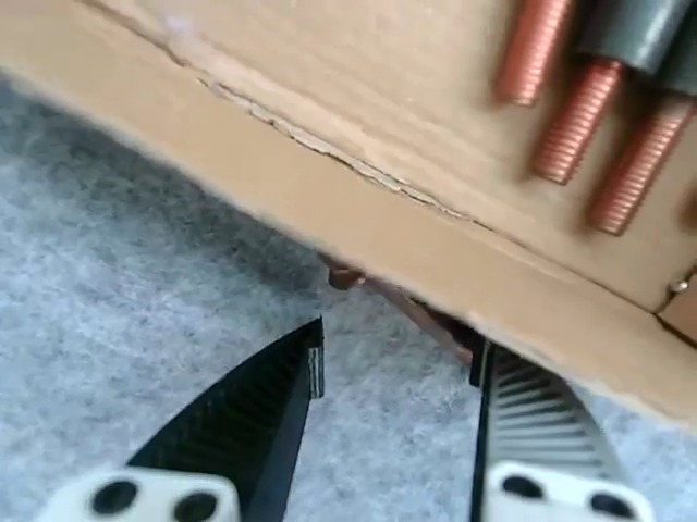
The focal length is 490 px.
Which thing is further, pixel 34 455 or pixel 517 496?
pixel 34 455

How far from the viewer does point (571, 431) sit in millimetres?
84

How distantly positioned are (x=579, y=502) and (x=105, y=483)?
0.068 meters

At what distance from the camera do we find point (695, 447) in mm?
126

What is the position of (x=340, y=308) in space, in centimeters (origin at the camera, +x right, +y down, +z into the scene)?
(0.0, 1.2, 11.4)

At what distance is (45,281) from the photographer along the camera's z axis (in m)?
0.111

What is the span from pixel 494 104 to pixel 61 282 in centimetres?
10.1

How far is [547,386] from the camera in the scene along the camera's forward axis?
97 mm

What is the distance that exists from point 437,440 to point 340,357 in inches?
1.39

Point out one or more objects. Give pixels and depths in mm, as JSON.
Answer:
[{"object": "bolt", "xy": [407, 310], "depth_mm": 112}]

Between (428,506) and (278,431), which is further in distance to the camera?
(428,506)

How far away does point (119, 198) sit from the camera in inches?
4.08

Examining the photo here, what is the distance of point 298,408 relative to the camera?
0.348ft

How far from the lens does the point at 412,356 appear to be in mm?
118

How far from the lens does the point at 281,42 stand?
0.099 metres

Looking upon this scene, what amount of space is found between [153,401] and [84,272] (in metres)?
0.037

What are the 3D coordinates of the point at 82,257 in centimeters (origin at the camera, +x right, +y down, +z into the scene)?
(-5.7, 0.0, 10.9)
